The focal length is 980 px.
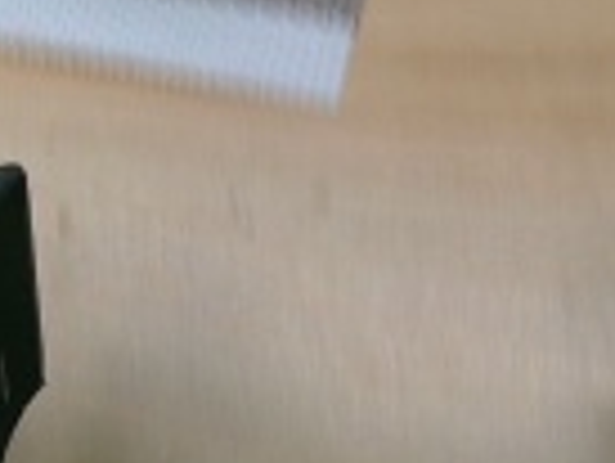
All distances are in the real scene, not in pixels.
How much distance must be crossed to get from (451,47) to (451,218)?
28 millimetres

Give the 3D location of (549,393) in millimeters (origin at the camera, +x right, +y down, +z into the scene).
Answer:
(29, 19, 117)

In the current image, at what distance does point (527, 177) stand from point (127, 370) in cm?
5.8

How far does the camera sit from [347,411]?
0.116m

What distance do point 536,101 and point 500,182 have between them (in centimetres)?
1.5

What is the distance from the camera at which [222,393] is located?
117 mm

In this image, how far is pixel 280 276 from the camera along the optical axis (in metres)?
0.124

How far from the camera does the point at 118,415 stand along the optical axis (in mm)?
115

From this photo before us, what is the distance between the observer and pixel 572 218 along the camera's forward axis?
12.8 centimetres

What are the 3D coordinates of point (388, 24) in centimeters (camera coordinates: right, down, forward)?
(1.2, -3.1, 14.3)

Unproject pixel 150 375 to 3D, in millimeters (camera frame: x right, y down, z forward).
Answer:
(-18, 17, 118)

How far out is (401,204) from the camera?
12.8 centimetres

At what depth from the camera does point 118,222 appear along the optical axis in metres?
0.127

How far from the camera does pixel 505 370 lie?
11.8 cm

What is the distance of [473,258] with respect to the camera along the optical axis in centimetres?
12.5

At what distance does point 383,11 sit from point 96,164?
0.157 feet
